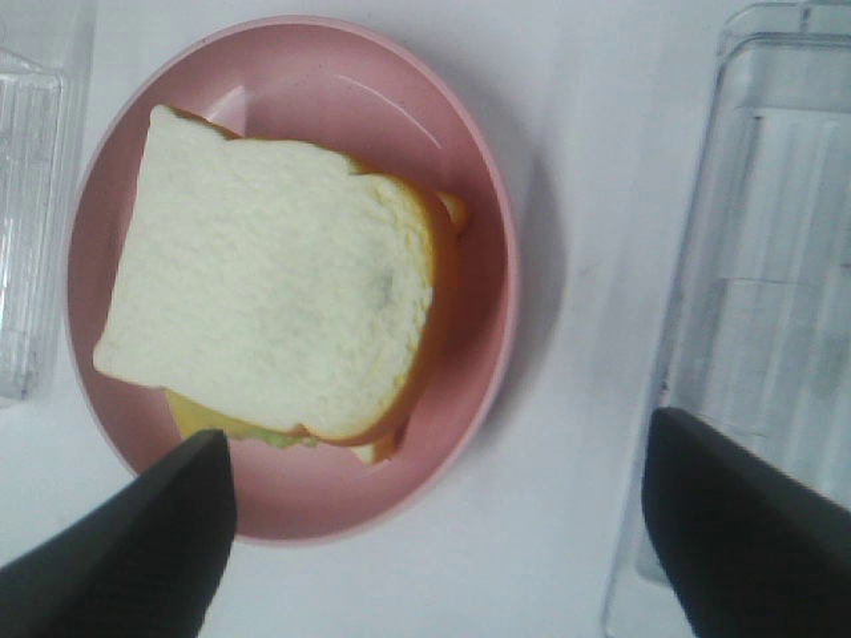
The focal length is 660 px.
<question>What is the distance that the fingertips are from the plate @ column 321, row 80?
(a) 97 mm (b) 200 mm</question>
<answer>b</answer>
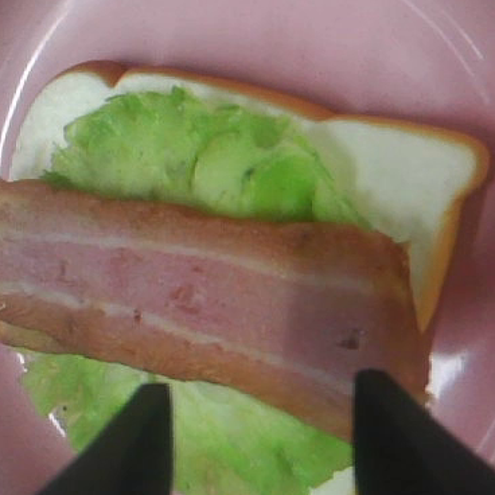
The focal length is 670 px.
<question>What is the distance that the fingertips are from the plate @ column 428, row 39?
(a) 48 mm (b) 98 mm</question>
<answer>b</answer>
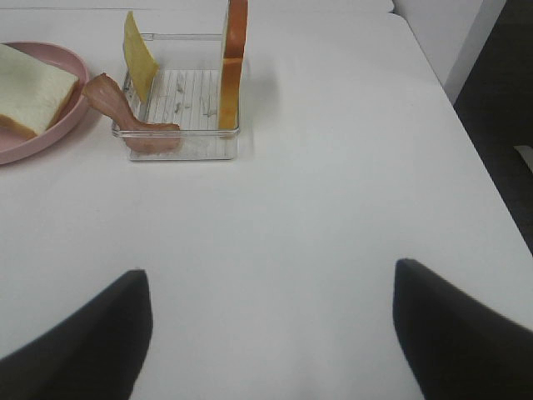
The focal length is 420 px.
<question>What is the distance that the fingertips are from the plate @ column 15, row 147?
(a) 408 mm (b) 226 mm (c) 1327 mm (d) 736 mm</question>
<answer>a</answer>
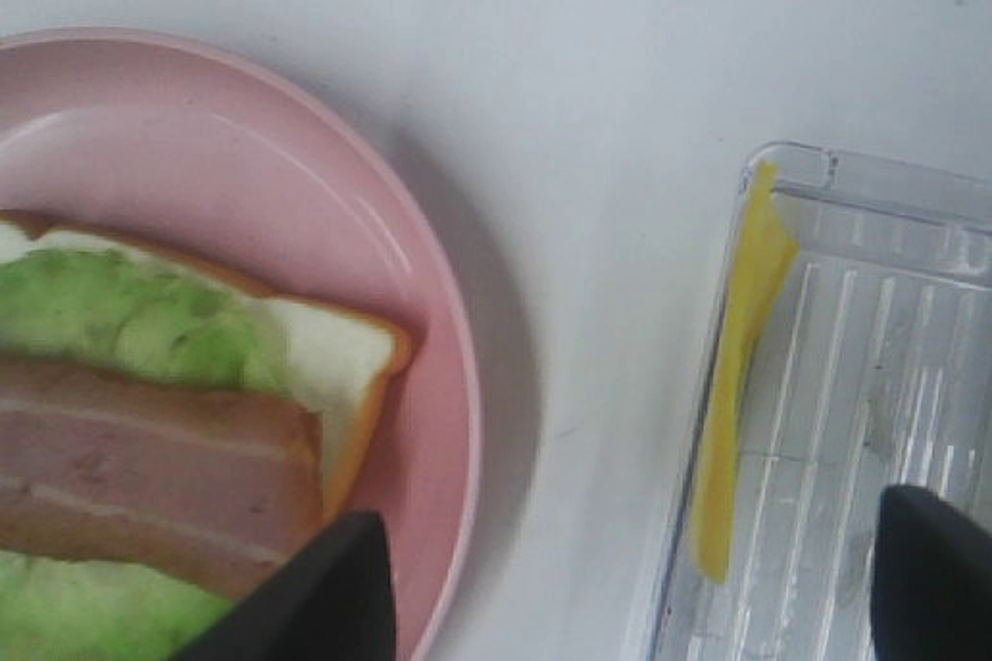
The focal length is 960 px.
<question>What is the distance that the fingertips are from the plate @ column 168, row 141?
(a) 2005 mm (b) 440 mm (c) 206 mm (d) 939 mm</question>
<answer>c</answer>
